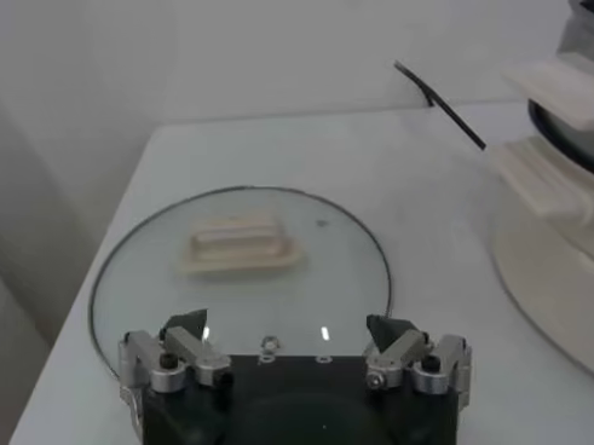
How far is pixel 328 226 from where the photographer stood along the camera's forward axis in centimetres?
41.7

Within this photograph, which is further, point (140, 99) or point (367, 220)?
point (140, 99)

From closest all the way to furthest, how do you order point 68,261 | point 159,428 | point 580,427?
1. point 159,428
2. point 580,427
3. point 68,261

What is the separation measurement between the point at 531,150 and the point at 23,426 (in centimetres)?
41.0

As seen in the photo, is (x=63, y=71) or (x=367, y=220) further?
(x=63, y=71)

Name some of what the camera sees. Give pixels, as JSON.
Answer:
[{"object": "glass lid", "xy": [242, 272]}]

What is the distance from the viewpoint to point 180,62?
56.2 cm

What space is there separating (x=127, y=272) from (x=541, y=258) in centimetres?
35.1

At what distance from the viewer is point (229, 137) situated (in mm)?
581

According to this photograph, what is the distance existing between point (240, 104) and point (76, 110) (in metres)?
0.252

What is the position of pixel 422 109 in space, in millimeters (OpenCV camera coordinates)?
(196, -177, 640)

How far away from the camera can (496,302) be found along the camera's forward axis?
1.139ft

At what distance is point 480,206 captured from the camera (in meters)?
0.450

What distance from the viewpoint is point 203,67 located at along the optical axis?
0.570 metres

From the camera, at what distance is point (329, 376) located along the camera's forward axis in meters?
0.153

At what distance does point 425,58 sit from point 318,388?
58.2 cm

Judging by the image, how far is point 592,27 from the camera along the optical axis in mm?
236

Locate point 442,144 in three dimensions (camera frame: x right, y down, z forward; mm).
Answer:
(195, -106, 554)
